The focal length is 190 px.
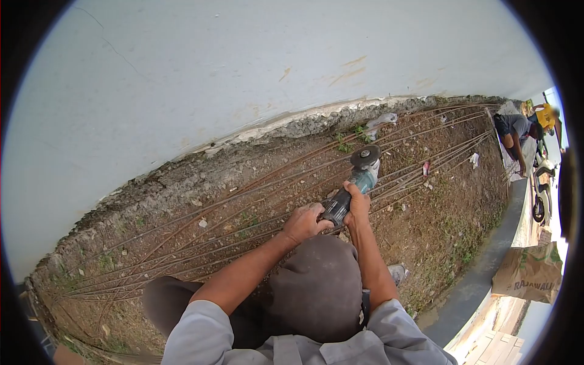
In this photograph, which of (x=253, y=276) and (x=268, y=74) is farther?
(x=253, y=276)

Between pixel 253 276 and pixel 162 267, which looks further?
pixel 162 267

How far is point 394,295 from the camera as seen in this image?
1.095 ft

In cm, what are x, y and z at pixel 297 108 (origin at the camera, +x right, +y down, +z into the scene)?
(2.7, -21.0, 42.7)

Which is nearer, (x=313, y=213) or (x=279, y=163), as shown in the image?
(x=313, y=213)

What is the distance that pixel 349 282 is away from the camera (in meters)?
0.284

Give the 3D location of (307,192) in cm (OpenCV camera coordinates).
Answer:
(7.3, -0.4, 67.9)

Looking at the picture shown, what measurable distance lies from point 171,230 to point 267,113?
57.5 cm

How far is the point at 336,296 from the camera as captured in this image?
0.273 meters

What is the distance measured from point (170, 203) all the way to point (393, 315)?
78.0 centimetres

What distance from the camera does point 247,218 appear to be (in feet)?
2.154

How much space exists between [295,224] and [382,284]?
0.256 meters

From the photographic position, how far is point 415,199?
2.305ft

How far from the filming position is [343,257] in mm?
294

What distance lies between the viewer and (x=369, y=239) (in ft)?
1.397

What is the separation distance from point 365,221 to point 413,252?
496mm

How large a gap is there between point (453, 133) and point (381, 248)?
2.755 ft

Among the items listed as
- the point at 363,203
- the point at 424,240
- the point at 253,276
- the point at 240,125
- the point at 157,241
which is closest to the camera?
the point at 253,276

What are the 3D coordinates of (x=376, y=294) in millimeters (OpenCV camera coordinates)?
(205, 229, 348)

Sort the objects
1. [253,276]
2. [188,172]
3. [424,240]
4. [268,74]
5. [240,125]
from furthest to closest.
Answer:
1. [424,240]
2. [188,172]
3. [240,125]
4. [253,276]
5. [268,74]

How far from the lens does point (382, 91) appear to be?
0.452m

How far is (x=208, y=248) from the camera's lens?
0.636m

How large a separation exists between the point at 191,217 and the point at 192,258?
0.526 feet
